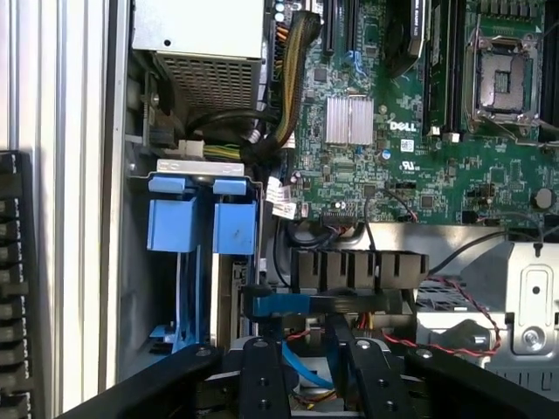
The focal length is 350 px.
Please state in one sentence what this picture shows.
The picture shows the inside of an open Dell computer viewed from above, with a black robotic gripper reaching in from the bottom edge.

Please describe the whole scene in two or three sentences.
An open computer chassis is seen from above, with a green circuit board at the upper right and a metal box with a perforated side at the upper left. Blue plastic parts sit in a bay below that box, and bundles of cables run between the components. Black gripper parts extend into the view from the bottom edge.

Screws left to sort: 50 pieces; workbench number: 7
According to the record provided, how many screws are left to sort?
There are 50 pieces left to sort.

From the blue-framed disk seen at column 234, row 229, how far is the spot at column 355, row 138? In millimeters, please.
182

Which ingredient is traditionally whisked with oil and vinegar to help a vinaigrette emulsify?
Mustard

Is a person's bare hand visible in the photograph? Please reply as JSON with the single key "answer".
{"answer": "no"}

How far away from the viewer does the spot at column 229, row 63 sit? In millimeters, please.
175

